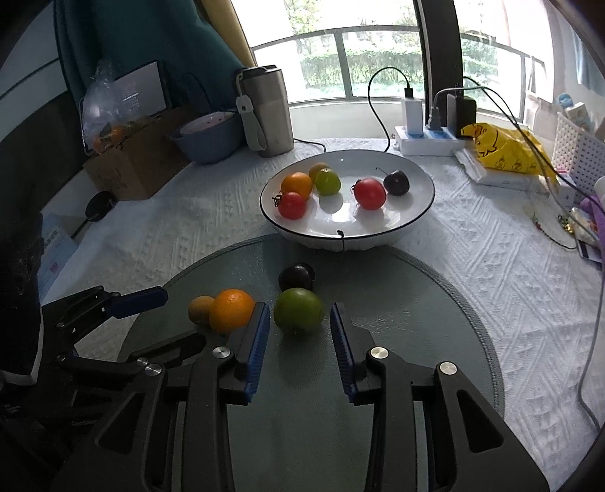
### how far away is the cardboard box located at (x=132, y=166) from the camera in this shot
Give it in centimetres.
33.6

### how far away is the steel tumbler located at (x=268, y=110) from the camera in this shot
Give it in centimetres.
32.7

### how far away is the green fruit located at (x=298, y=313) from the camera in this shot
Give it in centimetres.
14.1

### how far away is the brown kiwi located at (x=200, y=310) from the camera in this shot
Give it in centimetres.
16.1

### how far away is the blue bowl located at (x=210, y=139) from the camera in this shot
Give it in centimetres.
37.6

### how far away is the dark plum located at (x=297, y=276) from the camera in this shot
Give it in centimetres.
16.1

